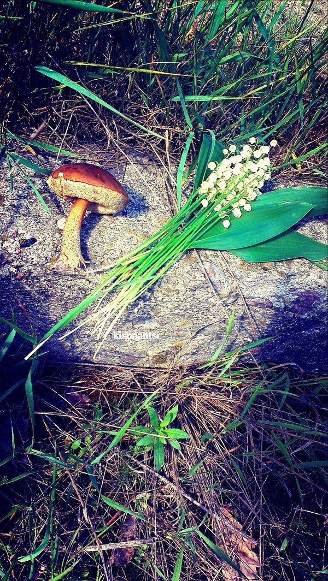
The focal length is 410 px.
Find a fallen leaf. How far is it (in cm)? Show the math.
Location: (125, 536)
Endpoints: (118, 564), (133, 516)
Size in the image = sqrt((133 - 118)**2 + (564 - 516)**2) = 50 px
Actual size ~ 3.6 cm
Distance from the camera = focal length * actual size / size in the image = 410 * 3.6 / 50 = 29.5 cm
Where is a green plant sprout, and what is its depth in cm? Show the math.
Location: (159, 435)
Endpoints: (156, 469), (175, 405)
Size in the image = sqrt((175 - 156)**2 + (469 - 405)**2) = 67 px
Actual size ~ 5.2 cm
Distance from the camera = focal length * actual size / size in the image = 410 * 5.2 / 67 = 31.8 cm
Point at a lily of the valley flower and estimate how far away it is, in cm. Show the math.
Location: (235, 180)
Endpoints: (209, 215), (273, 139)
Size in the image = sqrt((273 - 209)**2 + (215 - 139)**2) = 99 px
Actual size ~ 8.1 cm
Distance from the camera = focal length * actual size / size in the image = 410 * 8.1 / 99 = 33.5 cm
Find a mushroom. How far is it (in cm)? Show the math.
Location: (83, 199)
Endpoints: (64, 272), (94, 165)
Size in the image = sqrt((94 - 64)**2 + (272 - 165)**2) = 111 px
Actual size ~ 8.3 cm
Distance from the camera = focal length * actual size / size in the image = 410 * 8.3 / 111 = 30.7 cm
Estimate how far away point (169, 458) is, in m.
0.326
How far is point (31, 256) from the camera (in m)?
0.320
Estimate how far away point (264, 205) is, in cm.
35.1
